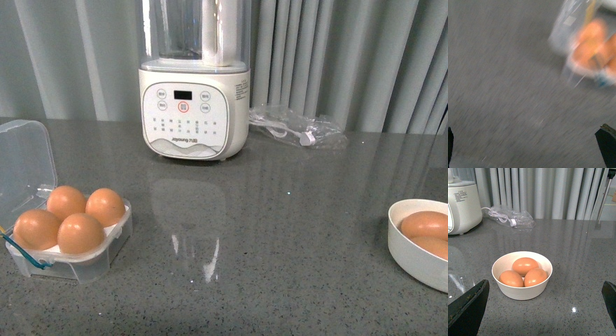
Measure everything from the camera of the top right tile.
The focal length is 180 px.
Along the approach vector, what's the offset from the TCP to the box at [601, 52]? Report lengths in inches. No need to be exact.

5 in

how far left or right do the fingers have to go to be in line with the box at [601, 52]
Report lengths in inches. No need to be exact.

4 in right

